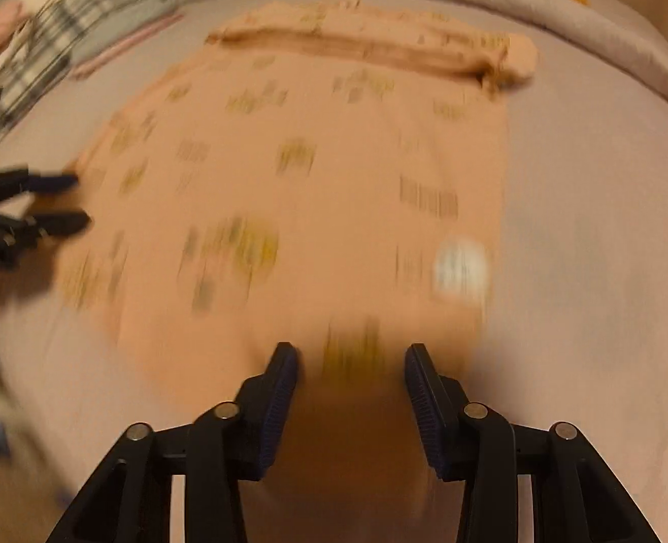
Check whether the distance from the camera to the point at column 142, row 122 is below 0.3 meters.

yes

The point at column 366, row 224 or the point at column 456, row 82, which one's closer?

point at column 366, row 224

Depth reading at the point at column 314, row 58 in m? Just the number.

0.224

